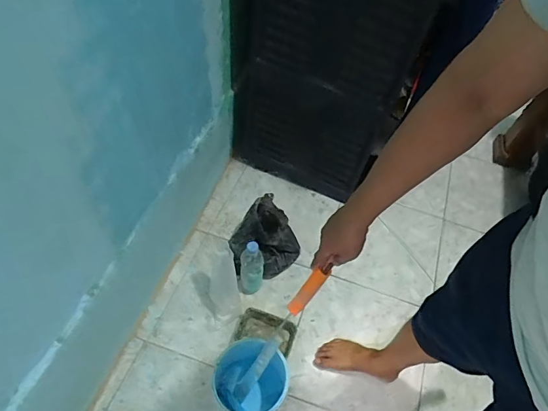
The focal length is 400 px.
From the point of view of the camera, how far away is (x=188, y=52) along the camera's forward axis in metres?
1.071

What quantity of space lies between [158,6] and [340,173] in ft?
2.372

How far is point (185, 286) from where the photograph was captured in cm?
128.3

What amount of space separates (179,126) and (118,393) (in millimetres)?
739

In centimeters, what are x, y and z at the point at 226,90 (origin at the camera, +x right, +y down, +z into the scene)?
(-14.8, -36.1, 126.8)

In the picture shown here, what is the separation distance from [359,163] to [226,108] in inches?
18.39

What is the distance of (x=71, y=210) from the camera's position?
0.838 m

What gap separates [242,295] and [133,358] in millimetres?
346

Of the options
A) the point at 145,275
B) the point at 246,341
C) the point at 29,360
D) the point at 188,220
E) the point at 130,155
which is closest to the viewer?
the point at 29,360

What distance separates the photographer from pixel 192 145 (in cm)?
121.8

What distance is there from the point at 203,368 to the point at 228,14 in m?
0.962

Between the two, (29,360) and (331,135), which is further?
(331,135)

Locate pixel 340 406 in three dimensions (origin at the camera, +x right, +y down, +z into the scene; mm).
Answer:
(185, 559, 1099)

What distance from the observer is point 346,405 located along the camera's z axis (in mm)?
1101

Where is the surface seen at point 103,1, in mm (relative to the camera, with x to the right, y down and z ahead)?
(-313, -375, 757)

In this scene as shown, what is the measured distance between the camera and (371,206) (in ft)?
1.748

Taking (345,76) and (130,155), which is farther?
(345,76)

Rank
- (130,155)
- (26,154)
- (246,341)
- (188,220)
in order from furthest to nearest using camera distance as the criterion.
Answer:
(188,220)
(246,341)
(130,155)
(26,154)

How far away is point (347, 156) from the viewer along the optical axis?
128.1cm

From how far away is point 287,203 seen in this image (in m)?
1.486

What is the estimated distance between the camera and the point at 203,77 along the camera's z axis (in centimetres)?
116.3

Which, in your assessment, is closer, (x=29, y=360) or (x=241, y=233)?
(x=29, y=360)

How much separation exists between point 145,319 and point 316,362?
1.710ft
